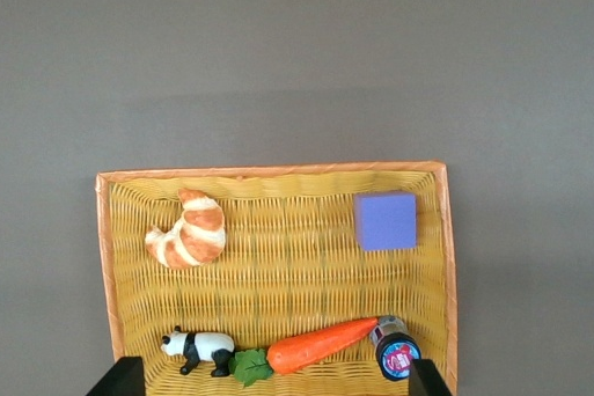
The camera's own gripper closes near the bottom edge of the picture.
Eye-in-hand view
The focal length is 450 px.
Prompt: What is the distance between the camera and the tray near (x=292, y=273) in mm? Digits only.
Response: 569

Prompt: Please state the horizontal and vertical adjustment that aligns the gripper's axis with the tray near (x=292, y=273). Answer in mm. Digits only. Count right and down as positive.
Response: [-6, 47]

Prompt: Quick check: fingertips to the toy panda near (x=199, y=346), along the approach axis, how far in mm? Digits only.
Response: 371

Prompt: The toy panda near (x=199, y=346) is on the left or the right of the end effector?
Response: left

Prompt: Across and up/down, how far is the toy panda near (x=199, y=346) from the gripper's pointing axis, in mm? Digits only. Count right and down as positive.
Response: [-118, 130]

